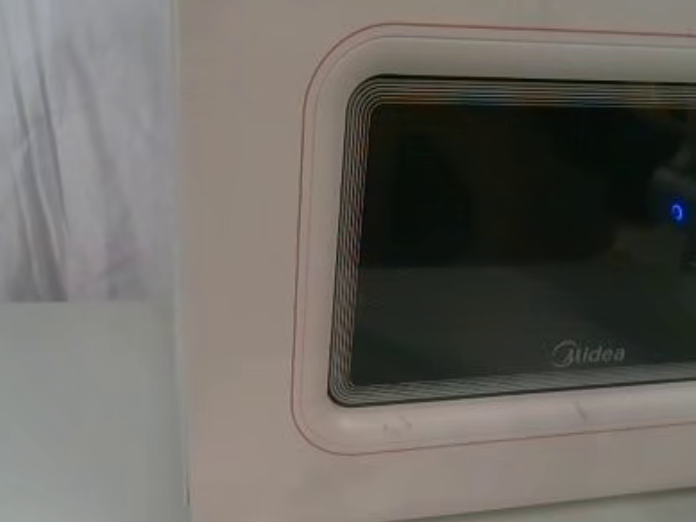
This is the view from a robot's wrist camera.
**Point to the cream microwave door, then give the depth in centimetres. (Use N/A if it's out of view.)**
(530, 235), 27.4 centimetres

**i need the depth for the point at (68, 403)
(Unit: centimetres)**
39.5

